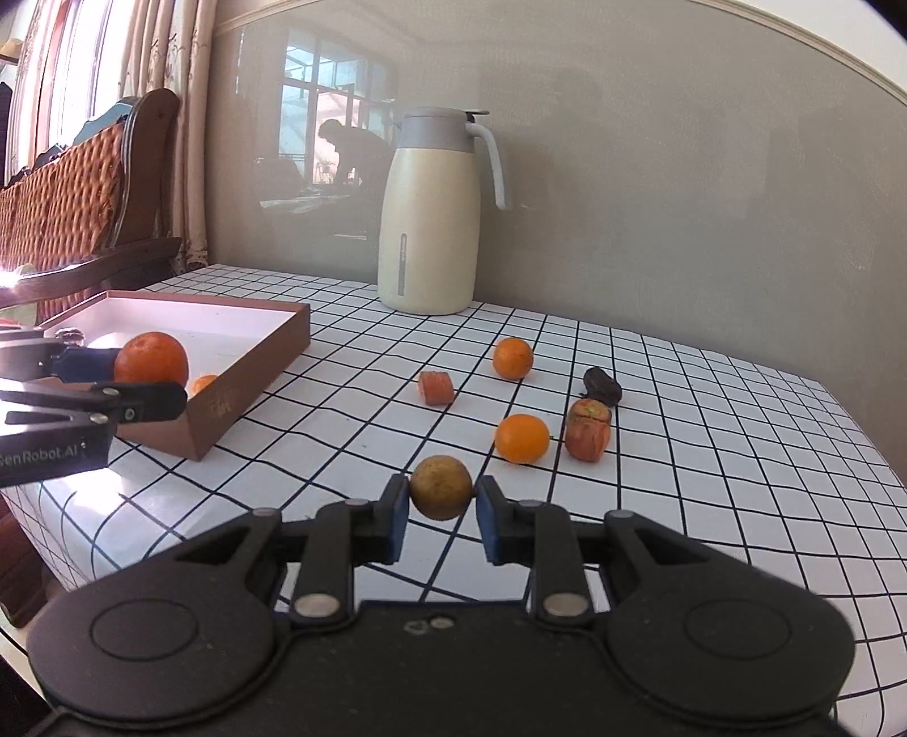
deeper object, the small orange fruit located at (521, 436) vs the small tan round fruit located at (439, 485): the small orange fruit
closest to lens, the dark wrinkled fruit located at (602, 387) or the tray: the dark wrinkled fruit
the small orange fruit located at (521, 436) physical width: 3.7 cm
